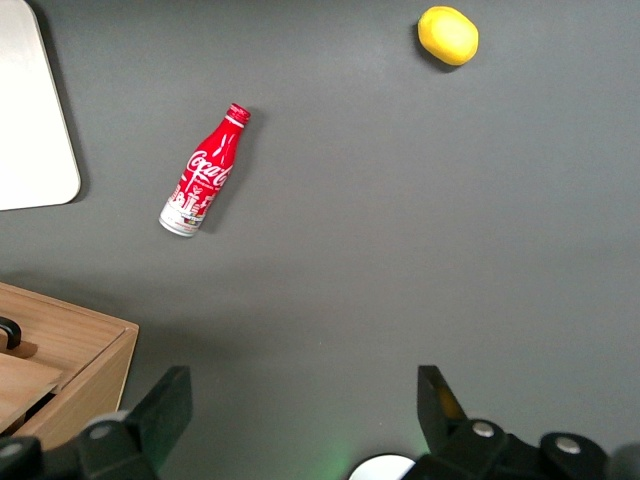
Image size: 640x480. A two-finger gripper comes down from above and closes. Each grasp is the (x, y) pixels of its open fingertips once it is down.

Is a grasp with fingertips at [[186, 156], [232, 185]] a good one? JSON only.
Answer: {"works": true}

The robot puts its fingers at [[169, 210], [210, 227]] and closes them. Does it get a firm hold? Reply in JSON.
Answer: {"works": false, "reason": "finger_hits_object"}

